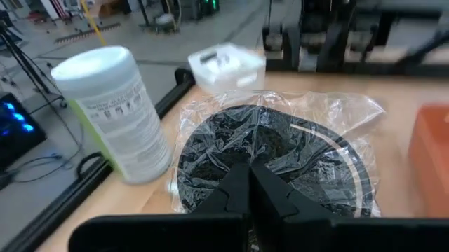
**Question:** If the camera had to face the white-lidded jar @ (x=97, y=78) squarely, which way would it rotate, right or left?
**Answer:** left

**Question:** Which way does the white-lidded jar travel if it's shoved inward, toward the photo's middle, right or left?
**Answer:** right

